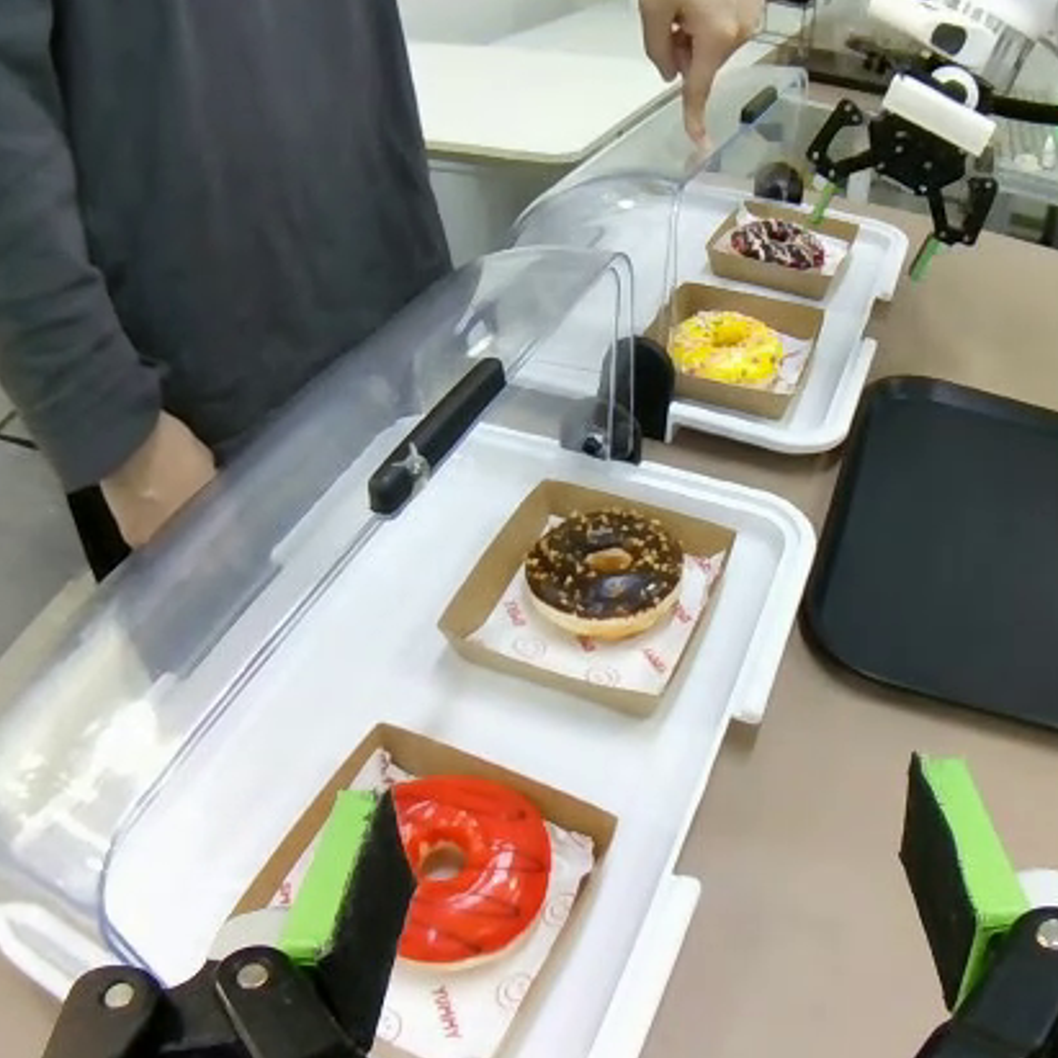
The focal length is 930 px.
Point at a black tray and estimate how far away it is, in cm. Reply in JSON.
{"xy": [1000, 572], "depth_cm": 59.0}
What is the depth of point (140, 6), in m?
0.47
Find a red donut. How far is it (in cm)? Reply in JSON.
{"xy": [467, 915], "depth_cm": 37.3}
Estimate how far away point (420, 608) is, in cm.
54.9
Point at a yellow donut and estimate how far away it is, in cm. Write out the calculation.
Location: (737, 348)
Edge pixels: (672, 336), (783, 358)
Size in the image = sqrt((783 - 672)**2 + (358 - 336)**2) = 113 px
True size ~ 9.1 cm
Depth = focal length * true size / size in the image = 930 * 9.1 / 113 = 74.9 cm
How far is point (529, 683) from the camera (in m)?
0.51
